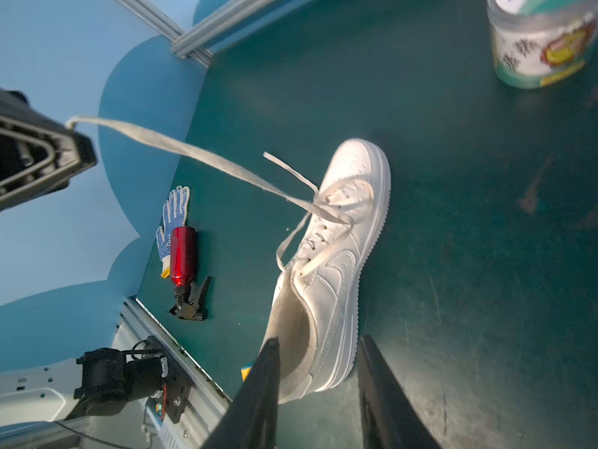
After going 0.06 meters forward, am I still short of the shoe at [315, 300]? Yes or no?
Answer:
yes
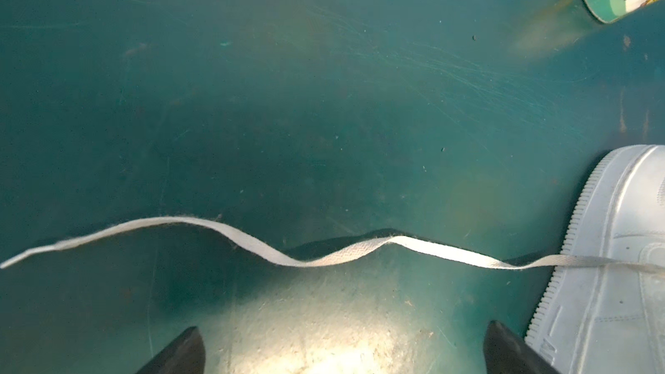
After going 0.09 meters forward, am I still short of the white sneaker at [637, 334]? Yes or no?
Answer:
no
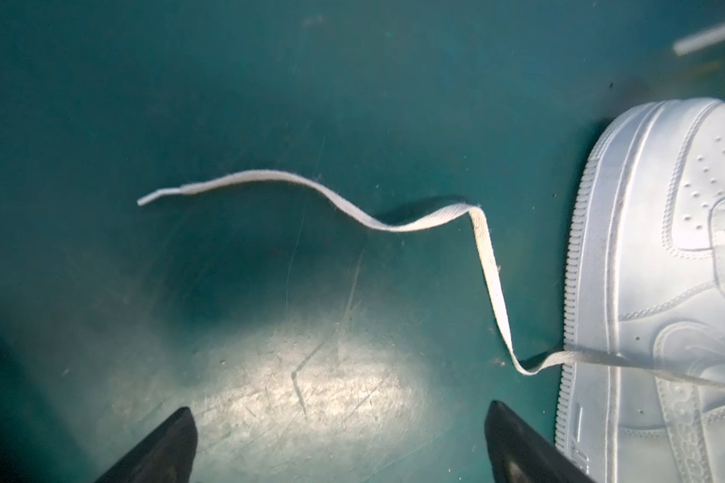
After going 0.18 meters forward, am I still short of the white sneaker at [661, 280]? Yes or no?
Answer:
no
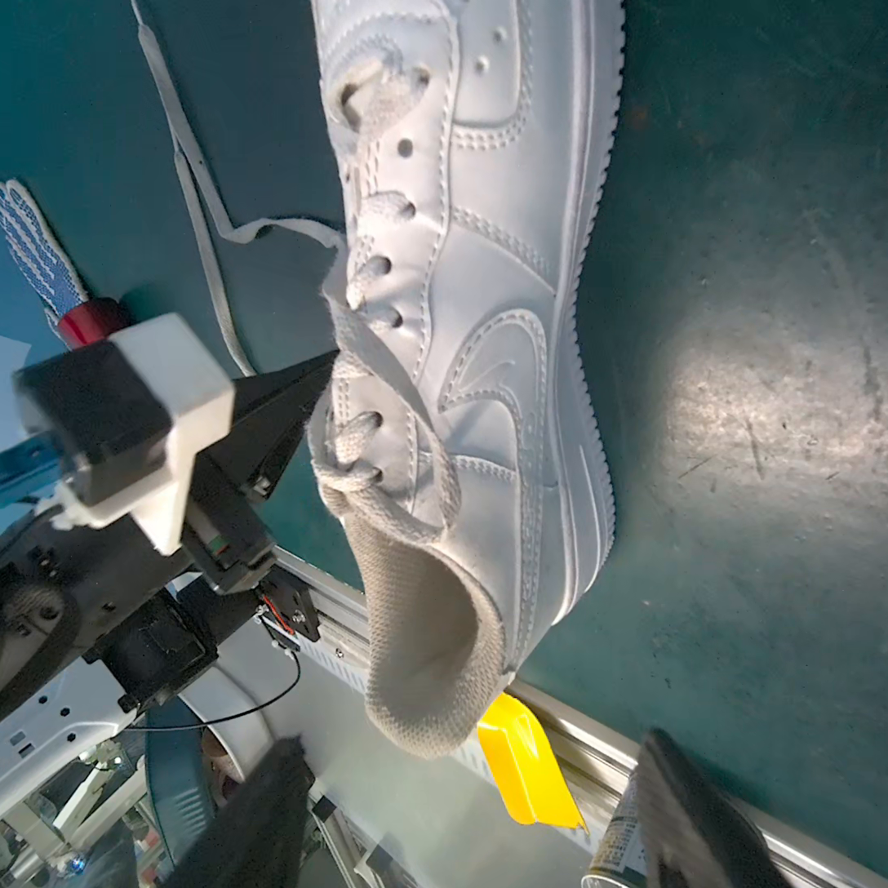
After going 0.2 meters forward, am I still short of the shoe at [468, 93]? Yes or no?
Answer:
no
